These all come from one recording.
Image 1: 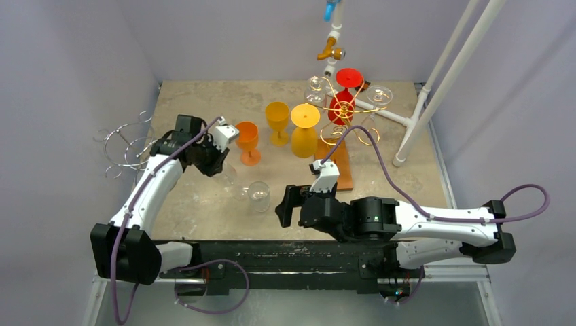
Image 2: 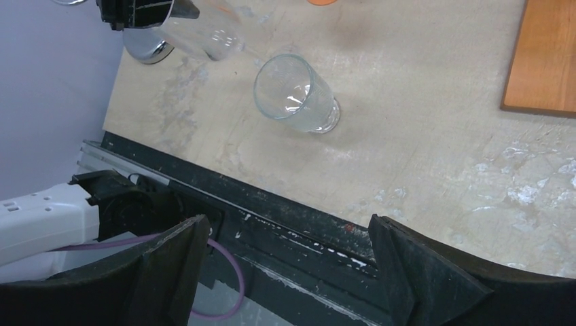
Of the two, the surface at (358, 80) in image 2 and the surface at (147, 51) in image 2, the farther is the surface at (147, 51) in image 2.
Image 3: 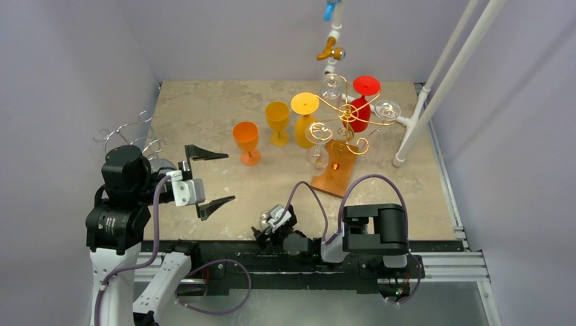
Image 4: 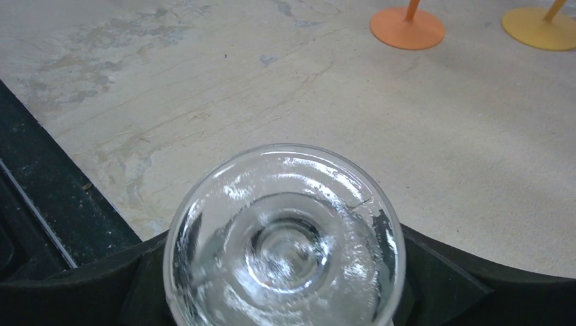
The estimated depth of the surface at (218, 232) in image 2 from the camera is 444 millimeters.
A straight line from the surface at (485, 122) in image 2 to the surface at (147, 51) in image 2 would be 545 millimeters long.
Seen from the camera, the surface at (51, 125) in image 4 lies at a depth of 241 millimeters.
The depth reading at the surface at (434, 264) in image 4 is 88 millimeters.
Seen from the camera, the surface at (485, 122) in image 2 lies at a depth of 314 millimeters.
